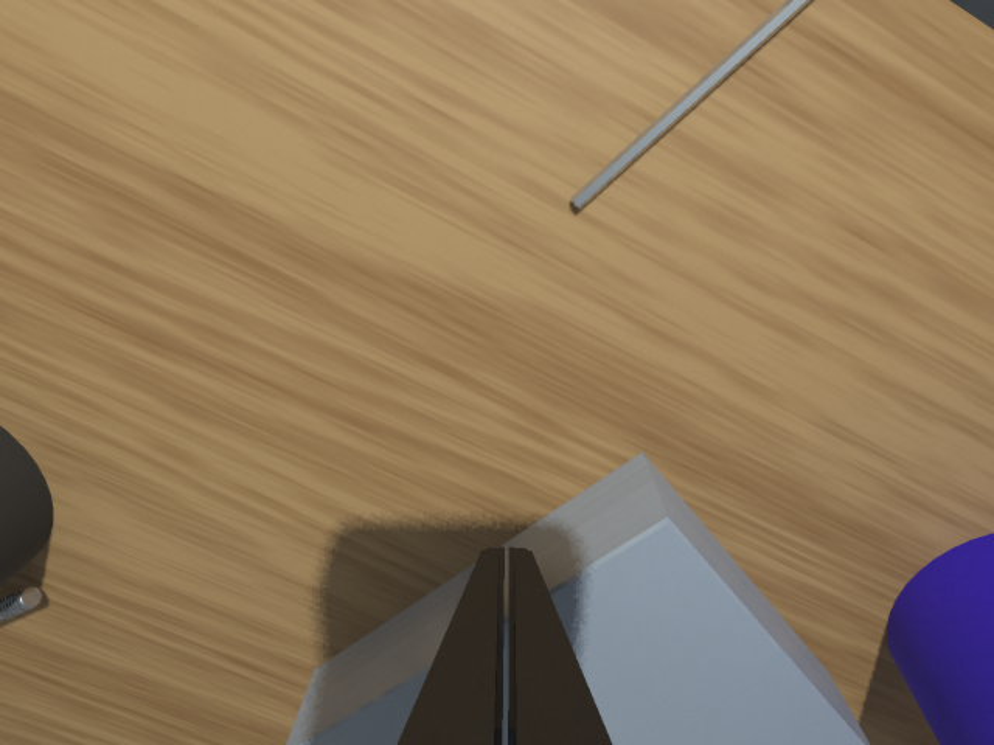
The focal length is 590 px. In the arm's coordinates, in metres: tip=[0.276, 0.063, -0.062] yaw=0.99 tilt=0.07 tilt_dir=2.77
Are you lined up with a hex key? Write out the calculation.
Hex key: pixel (688, 100)
Where the gripper would land: (508, 502)
Gap right in the image ≈ 0.035 m
Gap up in the image ≈ 0.093 m
Image right, in the arm's axes = (cos(yaw), sin(yaw)) = (cos(0.99), sin(0.99)) = (0.549, 0.836)
Image up, in the arm's axes = (-sin(yaw), cos(yaw)) = (-0.836, 0.549)
Move = gap right × image right + gap up × image up = 0.035 × (0.549, 0.836) + 0.093 × (-0.836, 0.549) = (-0.059, 0.080) m
Goal = tip + move = (0.276, 0.063) + (-0.059, 0.080) = (0.217, 0.143) m
Distance to move = √((-0.059)² + 0.080²) = 0.099 m
Lined up (within 0.02 m)? 0.099 ≥ 0.02, so no
